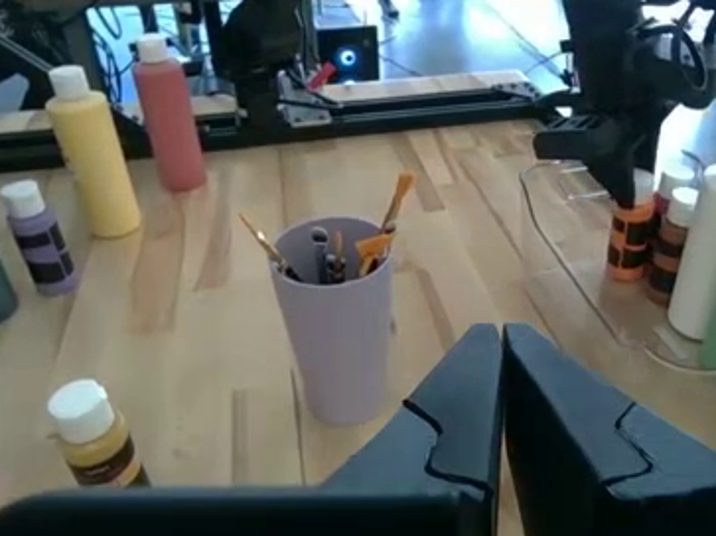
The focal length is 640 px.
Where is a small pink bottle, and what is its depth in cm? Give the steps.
Location: (160, 71)
Endpoints: (150, 35), (186, 190)
Size in the image = √((186 − 150)² + (190 − 35)²) = 159 px
Real size ≈ 16.5 cm
Distance from the camera = focal length × real size ÷ size in the image = 640 × 16.5 ÷ 159 = 66.4 cm
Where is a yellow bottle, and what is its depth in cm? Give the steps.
Location: (75, 107)
Endpoints: (63, 67), (122, 234)
Size in the image = √((122 − 63)² + (234 − 67)²) = 177 px
Real size ≈ 16.3 cm
Distance from the camera = focal length × real size ÷ size in the image = 640 × 16.3 ÷ 177 = 58.9 cm
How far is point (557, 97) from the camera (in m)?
0.863
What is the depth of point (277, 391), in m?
0.468
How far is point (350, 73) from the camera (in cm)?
245.7
